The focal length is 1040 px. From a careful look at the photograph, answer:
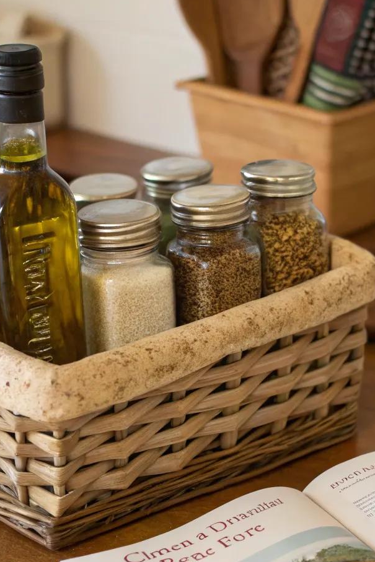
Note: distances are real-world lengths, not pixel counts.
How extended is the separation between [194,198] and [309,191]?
113 mm

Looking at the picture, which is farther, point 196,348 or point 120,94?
point 120,94

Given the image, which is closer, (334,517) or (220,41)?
(334,517)

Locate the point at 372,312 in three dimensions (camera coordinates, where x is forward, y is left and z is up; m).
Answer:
(1.17, -0.21, -0.04)

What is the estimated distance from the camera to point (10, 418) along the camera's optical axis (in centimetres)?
72

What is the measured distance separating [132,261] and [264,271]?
0.42 ft

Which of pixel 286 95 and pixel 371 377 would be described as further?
pixel 286 95

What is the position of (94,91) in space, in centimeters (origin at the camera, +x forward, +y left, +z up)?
(192, 17, 34)

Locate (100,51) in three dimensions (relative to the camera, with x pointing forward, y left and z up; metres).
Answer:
(1.88, 0.15, 0.41)

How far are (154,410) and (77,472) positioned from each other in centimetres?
7

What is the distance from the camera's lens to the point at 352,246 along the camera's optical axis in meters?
0.92

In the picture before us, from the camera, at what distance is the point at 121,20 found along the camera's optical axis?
182 cm

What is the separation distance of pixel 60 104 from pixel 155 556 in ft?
4.41

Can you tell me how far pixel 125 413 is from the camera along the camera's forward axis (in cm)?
74

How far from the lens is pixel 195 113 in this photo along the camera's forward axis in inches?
57.7

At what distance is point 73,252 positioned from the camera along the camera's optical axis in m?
0.79

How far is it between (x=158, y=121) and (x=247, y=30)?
0.43 metres

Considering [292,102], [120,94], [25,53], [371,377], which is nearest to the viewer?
[25,53]

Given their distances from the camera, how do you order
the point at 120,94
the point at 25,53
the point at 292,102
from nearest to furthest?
the point at 25,53
the point at 292,102
the point at 120,94

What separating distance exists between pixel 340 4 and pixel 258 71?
16 cm

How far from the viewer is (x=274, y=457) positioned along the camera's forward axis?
2.90ft

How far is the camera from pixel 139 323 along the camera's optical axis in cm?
79

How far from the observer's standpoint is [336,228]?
1413 mm
